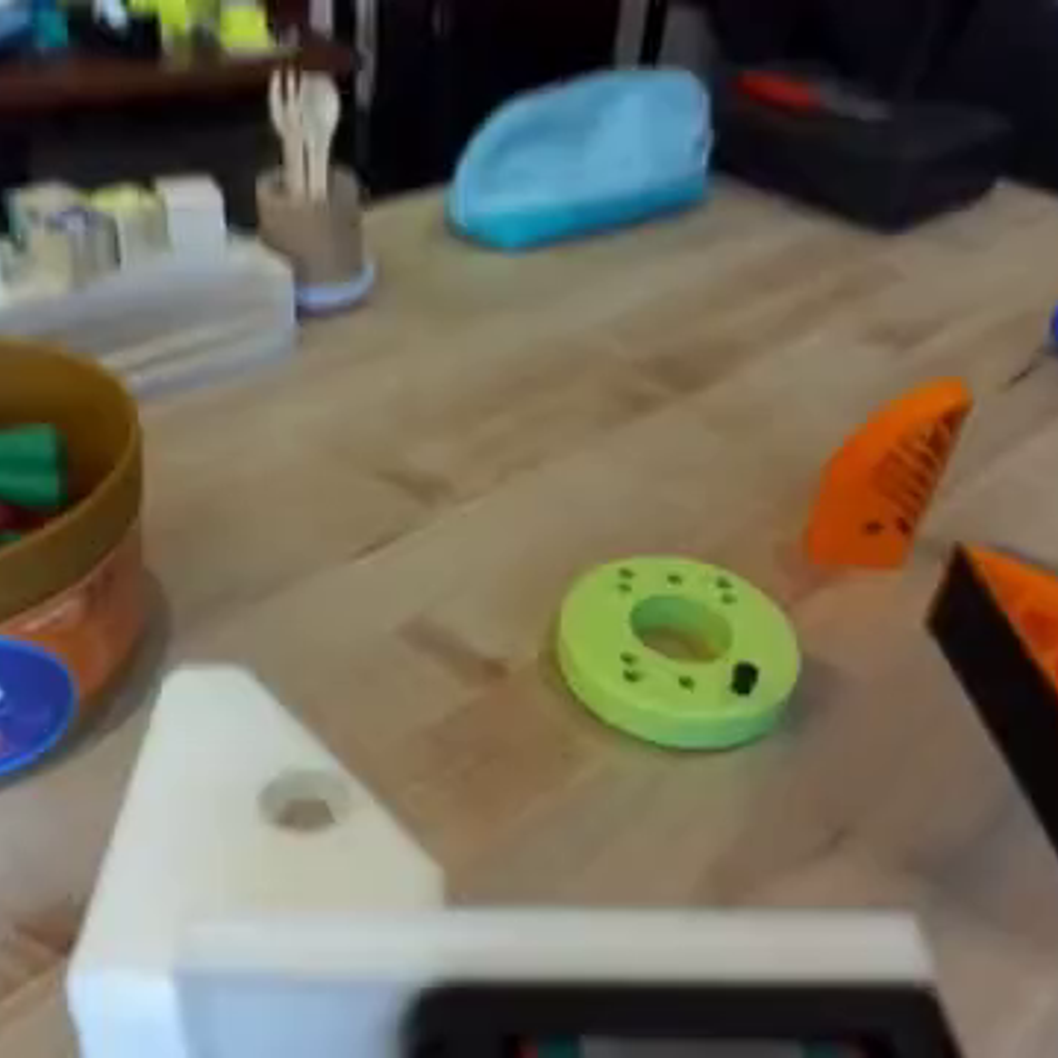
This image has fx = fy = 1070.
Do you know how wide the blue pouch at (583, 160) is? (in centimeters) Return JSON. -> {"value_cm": 9.8}
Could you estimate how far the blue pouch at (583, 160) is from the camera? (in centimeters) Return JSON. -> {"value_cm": 72.5}
